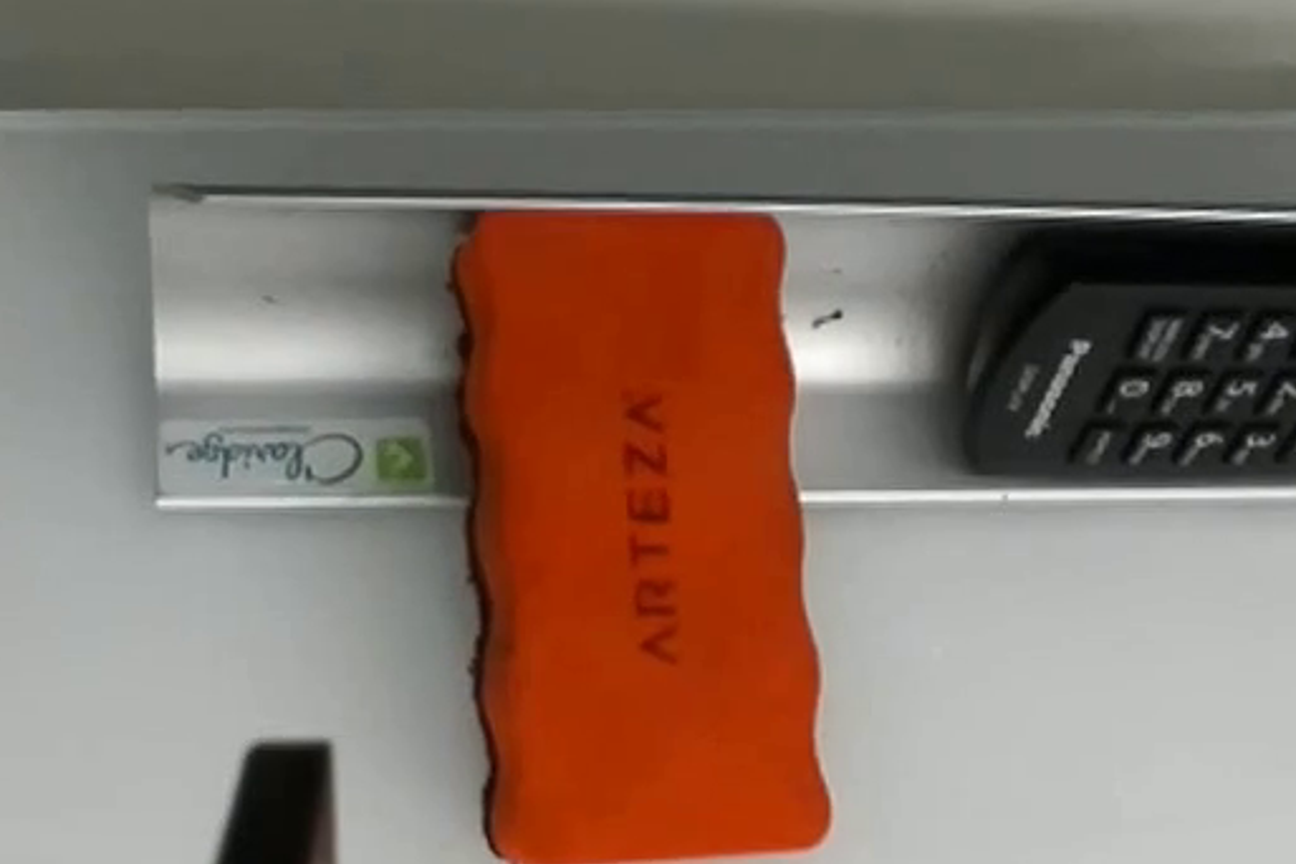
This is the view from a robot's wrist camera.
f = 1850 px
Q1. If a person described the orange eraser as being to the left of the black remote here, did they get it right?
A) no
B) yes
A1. B)

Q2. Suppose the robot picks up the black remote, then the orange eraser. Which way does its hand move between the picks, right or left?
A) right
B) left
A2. B)

